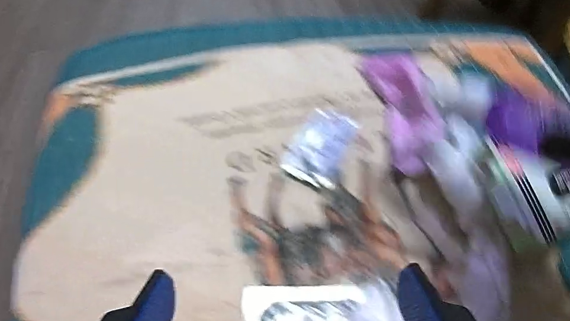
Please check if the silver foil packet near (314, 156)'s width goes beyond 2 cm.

Yep

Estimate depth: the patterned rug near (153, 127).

Around 24.3 cm

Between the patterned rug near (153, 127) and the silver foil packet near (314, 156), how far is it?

Around 11.4 cm

